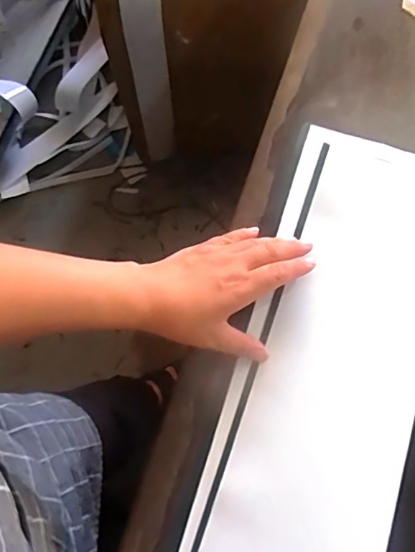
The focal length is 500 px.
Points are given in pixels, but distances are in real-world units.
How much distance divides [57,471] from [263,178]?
1.225 feet

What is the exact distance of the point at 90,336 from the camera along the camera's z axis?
4.064 feet

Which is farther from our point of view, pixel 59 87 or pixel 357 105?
pixel 59 87

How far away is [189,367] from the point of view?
43.8 centimetres

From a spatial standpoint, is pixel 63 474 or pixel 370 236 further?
pixel 63 474

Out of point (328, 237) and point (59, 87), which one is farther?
point (59, 87)

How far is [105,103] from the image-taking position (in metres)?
1.50

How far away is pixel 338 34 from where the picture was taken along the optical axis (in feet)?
1.78

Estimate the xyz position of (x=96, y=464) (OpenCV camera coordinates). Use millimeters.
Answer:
(-147, 250, 667)

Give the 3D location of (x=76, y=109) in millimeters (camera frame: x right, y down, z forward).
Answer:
(-391, -499, 1508)

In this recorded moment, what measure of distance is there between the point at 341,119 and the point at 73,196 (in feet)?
3.49

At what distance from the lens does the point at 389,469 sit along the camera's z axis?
0.41 m

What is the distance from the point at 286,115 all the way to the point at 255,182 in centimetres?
8.7

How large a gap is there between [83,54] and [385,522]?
148.7 cm

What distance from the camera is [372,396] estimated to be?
439 millimetres

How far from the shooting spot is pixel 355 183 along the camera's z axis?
0.50 metres

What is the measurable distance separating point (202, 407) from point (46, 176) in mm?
1164

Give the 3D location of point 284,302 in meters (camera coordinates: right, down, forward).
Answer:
(0.072, 0.025, 0.466)

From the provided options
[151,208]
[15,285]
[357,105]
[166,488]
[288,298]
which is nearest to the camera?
[15,285]

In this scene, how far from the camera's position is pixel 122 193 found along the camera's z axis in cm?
144.4

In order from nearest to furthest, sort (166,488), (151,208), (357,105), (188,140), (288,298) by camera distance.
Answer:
1. (166,488)
2. (288,298)
3. (357,105)
4. (188,140)
5. (151,208)

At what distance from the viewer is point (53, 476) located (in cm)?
52.1

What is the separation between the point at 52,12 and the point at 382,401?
146.5 cm
